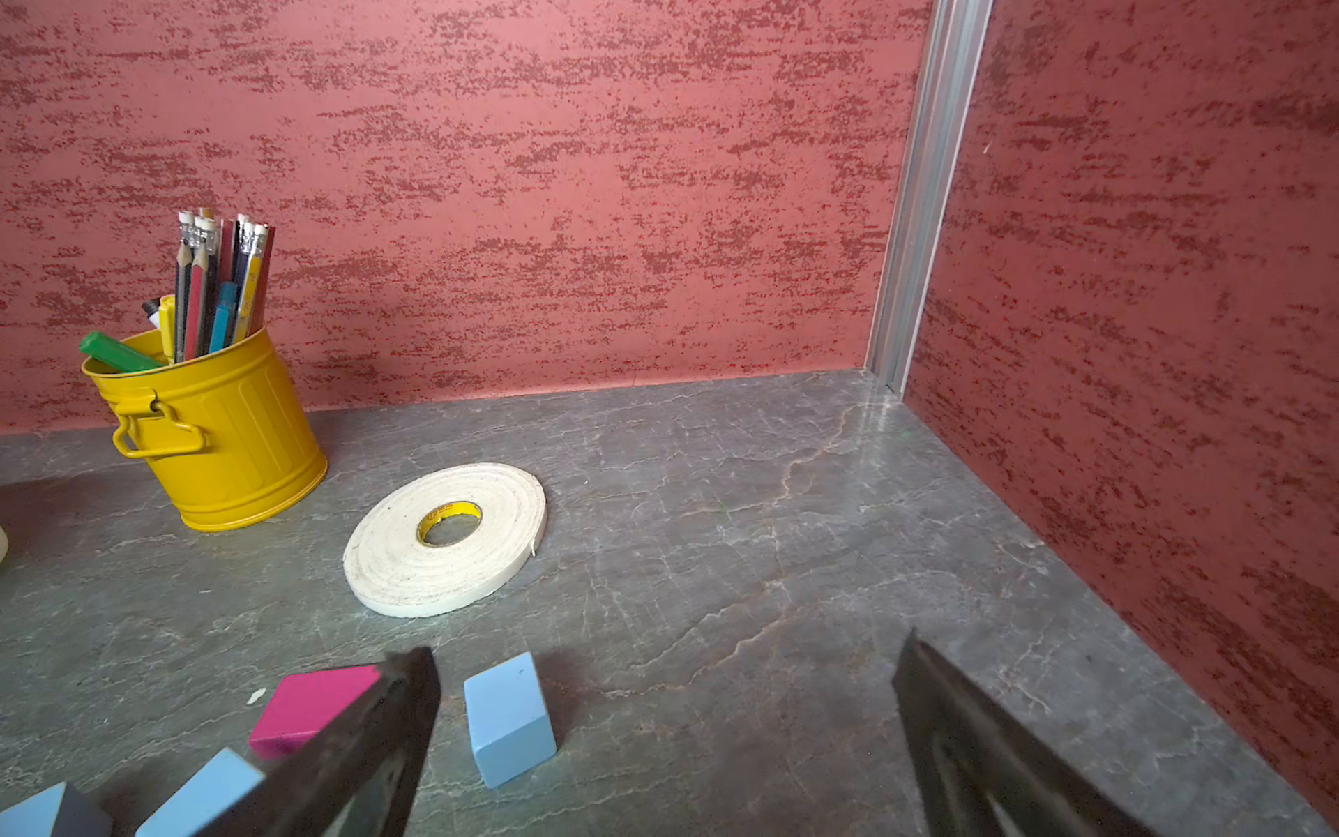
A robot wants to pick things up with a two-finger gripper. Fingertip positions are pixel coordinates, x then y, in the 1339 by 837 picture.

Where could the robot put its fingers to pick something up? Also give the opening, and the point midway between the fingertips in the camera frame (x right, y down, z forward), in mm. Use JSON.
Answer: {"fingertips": [[453, 760], [570, 700]], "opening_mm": 52, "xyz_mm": [-65, 131, 208]}

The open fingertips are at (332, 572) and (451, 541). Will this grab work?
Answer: Yes

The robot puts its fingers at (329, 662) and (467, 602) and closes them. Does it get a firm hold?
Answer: No

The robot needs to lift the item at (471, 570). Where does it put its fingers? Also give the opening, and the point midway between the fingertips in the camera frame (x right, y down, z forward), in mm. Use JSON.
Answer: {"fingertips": [[328, 586], [447, 536]], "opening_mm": 68, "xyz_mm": [-171, 88, 297]}

